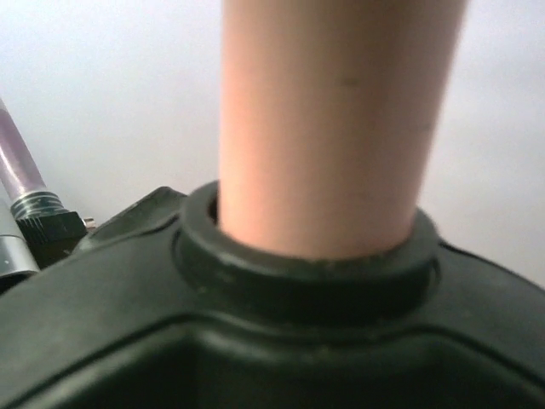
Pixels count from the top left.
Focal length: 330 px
The distance from the camera to the spot at pixel (503, 246) comes out to 20.8 inches.
The depth of the spot at pixel (147, 66) is 24.5 inches.
Relative to the camera, the spot at pixel (65, 110) sits at a depth of 22.7 inches.
The z-distance from the camera to the spot at pixel (118, 158) is 25.6 inches.
Weighing the spot at pixel (69, 40) against the spot at pixel (146, 147) for camera distance, the nearer is the spot at pixel (69, 40).
The 3D distance between the spot at pixel (503, 246) and the spot at pixel (146, 147) comes to 26.3 inches.
The distance from the camera to the spot at pixel (20, 50) is 20.4 inches.
